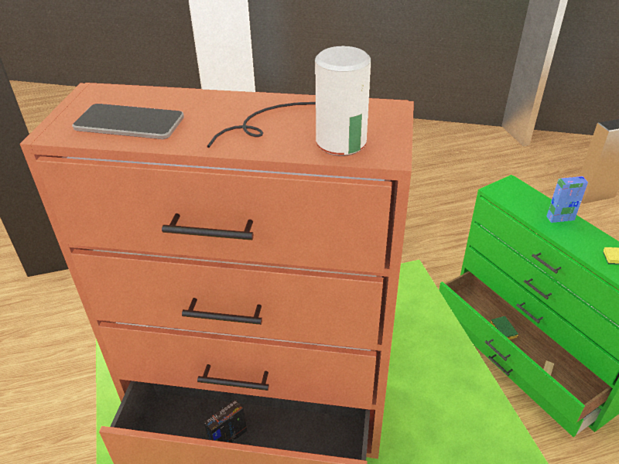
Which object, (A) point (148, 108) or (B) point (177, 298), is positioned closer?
(A) point (148, 108)

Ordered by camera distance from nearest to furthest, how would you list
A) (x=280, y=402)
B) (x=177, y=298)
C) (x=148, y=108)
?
1. (x=148, y=108)
2. (x=177, y=298)
3. (x=280, y=402)

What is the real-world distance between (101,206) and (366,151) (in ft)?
1.242

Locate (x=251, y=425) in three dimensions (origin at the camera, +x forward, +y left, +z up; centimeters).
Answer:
(121.0, 11.9, -40.2)

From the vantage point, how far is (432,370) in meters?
1.330

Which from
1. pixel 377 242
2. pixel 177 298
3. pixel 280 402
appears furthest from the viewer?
pixel 280 402

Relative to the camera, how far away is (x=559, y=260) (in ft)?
6.755

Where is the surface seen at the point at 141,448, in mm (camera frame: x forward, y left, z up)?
(1055, 303, -391)

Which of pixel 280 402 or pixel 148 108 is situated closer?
pixel 148 108

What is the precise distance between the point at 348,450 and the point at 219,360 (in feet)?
1.145

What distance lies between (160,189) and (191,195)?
4.3 cm

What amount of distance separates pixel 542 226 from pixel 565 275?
0.632ft

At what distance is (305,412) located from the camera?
1.231 metres

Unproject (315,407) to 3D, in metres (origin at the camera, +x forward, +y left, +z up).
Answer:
(1.220, -0.012, -0.368)

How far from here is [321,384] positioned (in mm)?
1016

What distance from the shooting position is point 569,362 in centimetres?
227.2

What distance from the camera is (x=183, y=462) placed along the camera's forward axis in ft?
3.496

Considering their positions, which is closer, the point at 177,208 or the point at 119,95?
the point at 177,208

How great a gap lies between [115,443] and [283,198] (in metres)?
0.609

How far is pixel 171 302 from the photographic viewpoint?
3.066ft

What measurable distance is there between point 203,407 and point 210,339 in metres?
0.332

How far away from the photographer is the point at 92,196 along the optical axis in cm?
81.3

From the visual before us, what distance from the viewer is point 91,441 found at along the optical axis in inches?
88.26
